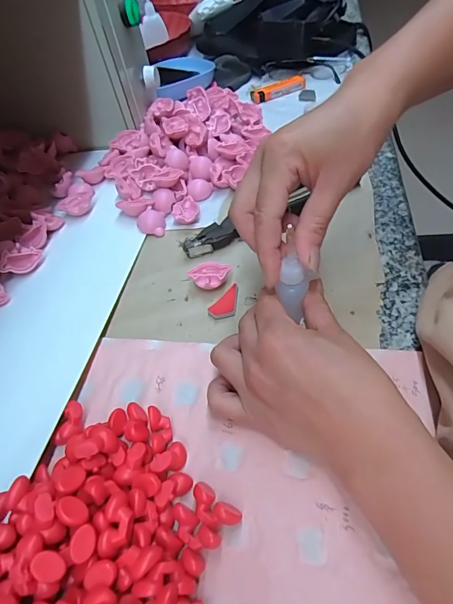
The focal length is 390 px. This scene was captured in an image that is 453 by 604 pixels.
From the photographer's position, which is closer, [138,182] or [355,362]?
[355,362]

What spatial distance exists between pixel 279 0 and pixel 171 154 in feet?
1.480

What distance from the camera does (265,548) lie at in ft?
0.701

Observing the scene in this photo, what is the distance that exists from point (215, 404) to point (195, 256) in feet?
0.534

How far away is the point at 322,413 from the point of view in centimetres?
21.1

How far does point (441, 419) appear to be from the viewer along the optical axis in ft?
0.765

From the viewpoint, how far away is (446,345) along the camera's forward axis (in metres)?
0.229

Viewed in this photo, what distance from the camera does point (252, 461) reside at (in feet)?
0.802

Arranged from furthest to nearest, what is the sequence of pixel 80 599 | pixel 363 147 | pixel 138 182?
pixel 138 182, pixel 363 147, pixel 80 599

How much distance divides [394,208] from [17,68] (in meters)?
0.561

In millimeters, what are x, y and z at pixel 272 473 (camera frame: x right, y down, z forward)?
(28, 105, 238)

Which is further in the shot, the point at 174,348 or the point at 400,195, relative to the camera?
the point at 400,195

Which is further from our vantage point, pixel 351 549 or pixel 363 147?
pixel 363 147

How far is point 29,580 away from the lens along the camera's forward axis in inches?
7.55

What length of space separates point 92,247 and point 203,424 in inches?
9.01

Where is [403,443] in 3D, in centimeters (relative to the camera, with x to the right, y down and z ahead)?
(8.6, 6.9, 19.0)

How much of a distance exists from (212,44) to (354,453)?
0.694 metres

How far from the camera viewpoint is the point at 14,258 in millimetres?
362

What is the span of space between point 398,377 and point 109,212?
0.323m

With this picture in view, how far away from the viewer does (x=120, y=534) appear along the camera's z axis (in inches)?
8.00

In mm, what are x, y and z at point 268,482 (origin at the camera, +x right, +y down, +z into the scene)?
(25, 109, 235)

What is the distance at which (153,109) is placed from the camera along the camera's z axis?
18.63 inches

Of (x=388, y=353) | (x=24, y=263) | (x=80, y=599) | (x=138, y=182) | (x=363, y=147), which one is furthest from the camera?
(x=138, y=182)
